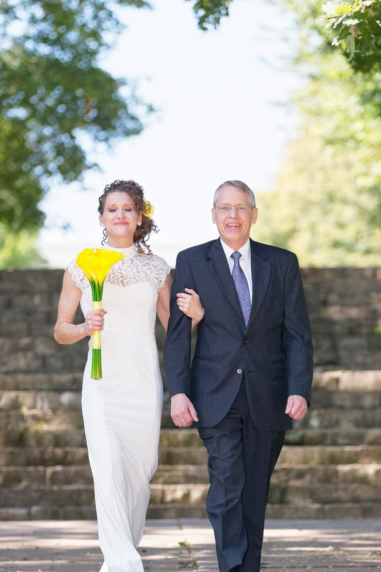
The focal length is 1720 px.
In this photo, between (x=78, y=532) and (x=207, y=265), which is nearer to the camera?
(x=207, y=265)

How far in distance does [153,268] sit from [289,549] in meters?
3.98

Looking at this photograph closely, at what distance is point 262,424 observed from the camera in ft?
30.0

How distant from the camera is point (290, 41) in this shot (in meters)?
45.2

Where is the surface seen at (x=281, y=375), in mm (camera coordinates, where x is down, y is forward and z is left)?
(488, 9343, -494)

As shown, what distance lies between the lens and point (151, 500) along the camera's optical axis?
16.3 metres

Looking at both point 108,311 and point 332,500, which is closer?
point 108,311

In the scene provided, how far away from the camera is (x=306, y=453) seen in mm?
16985

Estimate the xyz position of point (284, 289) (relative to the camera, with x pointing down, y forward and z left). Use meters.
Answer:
(0.02, 9.43, -0.51)

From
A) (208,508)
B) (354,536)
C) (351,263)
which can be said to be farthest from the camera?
(351,263)

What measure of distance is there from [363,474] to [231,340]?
7.77 m

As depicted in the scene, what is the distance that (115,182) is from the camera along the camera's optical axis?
9.65 m

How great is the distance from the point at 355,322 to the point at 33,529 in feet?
35.3

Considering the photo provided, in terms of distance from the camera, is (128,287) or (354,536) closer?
(128,287)

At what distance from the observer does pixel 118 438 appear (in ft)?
30.0

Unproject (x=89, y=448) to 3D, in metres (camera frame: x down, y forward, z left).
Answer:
(0.87, 9.19, 0.54)

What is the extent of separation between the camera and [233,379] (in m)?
9.12

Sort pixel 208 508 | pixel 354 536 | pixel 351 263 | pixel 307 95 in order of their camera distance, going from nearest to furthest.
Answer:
pixel 208 508 < pixel 354 536 < pixel 307 95 < pixel 351 263

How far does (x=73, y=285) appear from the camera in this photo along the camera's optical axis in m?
9.43

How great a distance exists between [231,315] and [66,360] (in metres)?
13.6

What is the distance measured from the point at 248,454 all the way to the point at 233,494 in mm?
332

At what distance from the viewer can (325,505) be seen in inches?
624

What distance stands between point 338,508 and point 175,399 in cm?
698
